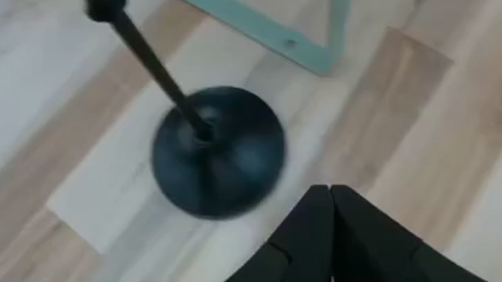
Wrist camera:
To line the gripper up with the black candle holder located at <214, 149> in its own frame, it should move 4.9 cm left and 3.0 cm down.
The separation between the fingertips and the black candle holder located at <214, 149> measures 12.7 cm.
